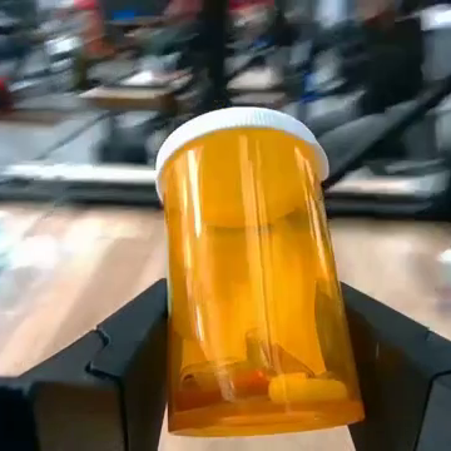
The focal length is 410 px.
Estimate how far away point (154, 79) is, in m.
1.720
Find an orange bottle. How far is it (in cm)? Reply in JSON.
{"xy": [262, 371], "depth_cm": 7.5}
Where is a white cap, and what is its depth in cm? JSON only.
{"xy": [237, 117], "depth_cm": 9.9}
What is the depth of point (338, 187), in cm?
69.4
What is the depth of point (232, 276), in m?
0.084
